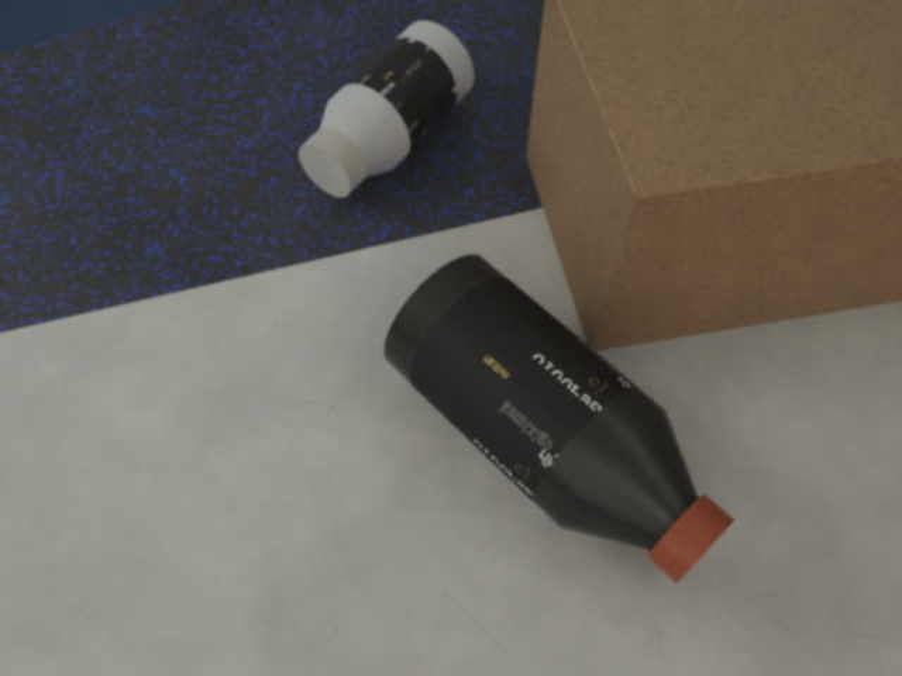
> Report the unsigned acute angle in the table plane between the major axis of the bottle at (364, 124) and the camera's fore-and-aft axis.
34 deg
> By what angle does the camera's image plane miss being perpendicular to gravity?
31 deg
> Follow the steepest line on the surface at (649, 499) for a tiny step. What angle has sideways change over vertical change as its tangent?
53 deg
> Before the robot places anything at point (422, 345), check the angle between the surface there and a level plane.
52 deg
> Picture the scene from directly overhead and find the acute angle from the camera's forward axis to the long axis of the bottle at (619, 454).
44 deg
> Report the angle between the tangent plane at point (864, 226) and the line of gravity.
0 deg
